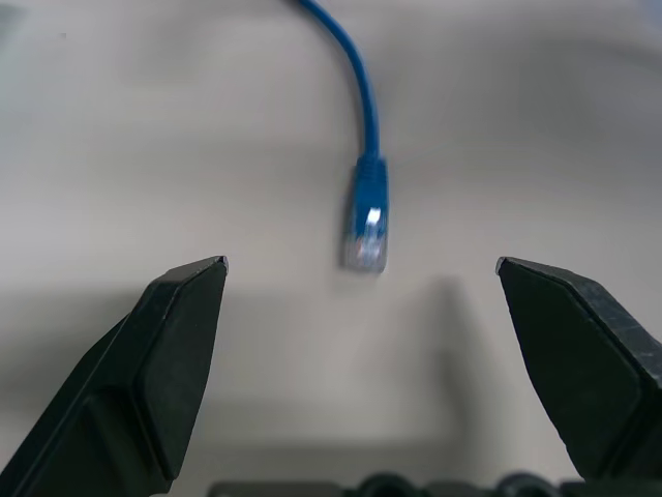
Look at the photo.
- How far into the scene is the plug at column 364, row 221, counting from the camera? (Unit: m) Digits only.
= 0.120
- Identify whichever of point column 568, row 426 and point column 323, row 257 lies farther from the camera.
= point column 323, row 257
- Depth reading at point column 357, row 305? (Unit: m) Digits only.
= 0.116
- What's the depth of point column 215, row 299 in this frame? (Unit: m) Digits only.
= 0.092
- Find out if point column 307, row 349 is farther than 0.06 m from the camera
Return a boolean.
= True
